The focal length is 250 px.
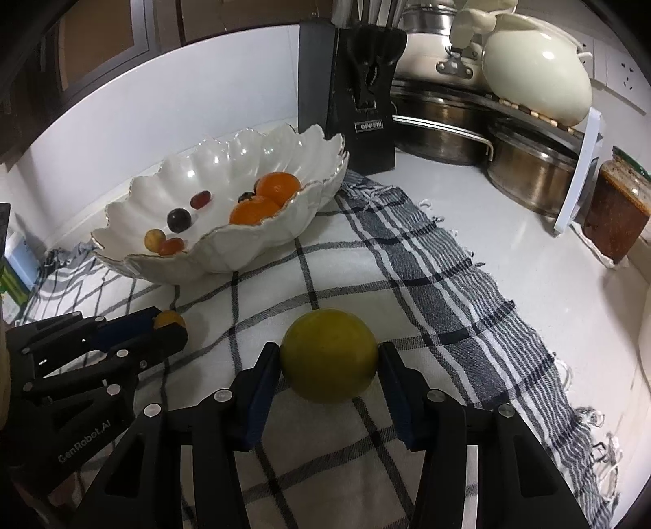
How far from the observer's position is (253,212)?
0.193 metres

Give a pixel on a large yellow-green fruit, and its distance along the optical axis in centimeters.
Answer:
[330, 360], 10.0 centimeters

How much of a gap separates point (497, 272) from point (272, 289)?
0.190 metres

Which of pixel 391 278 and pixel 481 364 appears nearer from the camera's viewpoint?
pixel 481 364

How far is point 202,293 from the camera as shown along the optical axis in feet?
0.628

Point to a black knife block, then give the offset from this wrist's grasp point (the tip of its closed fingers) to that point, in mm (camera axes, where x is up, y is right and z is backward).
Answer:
[354,94], offset (255, 29, -106)

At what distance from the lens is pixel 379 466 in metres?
0.101

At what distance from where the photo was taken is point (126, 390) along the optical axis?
74 mm

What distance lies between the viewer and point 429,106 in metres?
0.282

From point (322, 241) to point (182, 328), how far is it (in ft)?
0.454

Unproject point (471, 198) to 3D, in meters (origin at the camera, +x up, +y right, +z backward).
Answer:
(0.101, 0.178, -0.266)

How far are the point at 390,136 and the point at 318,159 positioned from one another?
0.114m

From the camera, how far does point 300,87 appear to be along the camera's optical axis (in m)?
0.281

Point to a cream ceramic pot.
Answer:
(537, 69)

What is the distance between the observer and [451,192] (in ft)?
0.905

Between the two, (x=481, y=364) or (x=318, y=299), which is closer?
(x=481, y=364)

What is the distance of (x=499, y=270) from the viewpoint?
0.184 m

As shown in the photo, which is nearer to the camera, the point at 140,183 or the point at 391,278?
the point at 391,278

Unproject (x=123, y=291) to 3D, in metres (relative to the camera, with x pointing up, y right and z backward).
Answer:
(-0.013, -0.223, -0.203)

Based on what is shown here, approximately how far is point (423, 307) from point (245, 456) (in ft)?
0.488

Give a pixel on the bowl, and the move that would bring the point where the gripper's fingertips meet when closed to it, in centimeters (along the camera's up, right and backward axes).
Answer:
(228, 159), offset (21.0, -14.6, -18.2)
